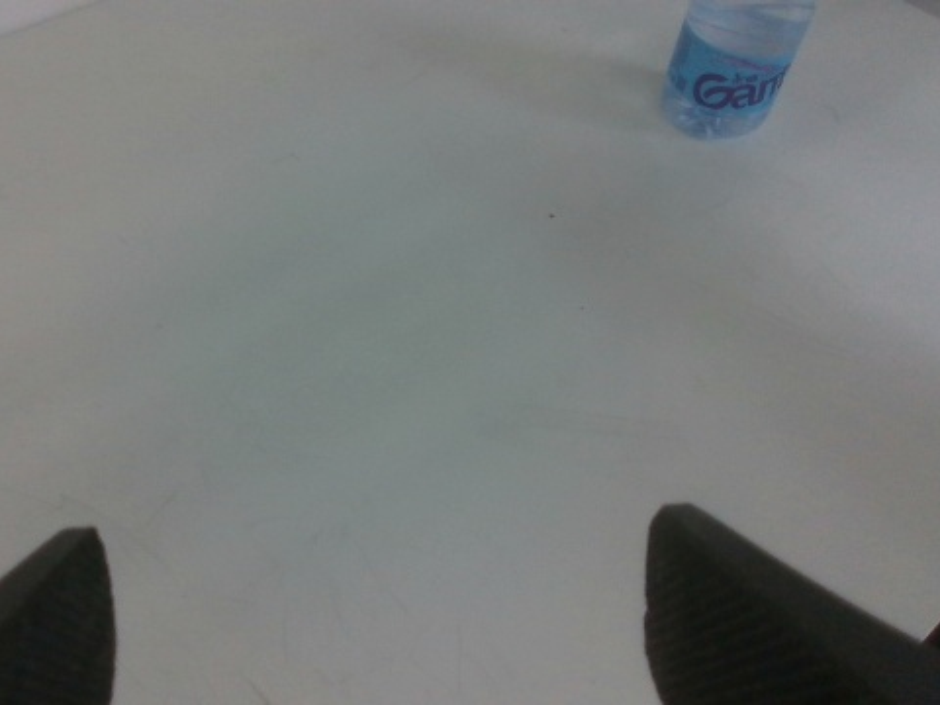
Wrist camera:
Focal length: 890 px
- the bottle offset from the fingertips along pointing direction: 39.7cm.
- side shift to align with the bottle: Right: 19.6cm.
